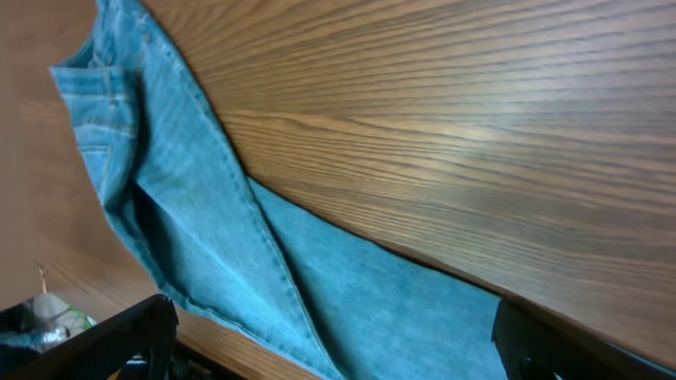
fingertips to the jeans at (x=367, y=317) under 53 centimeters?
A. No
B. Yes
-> B
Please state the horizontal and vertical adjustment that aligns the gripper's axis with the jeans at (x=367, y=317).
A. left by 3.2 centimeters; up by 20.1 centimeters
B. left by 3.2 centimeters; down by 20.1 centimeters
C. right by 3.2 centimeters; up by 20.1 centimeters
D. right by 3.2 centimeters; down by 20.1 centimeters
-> D
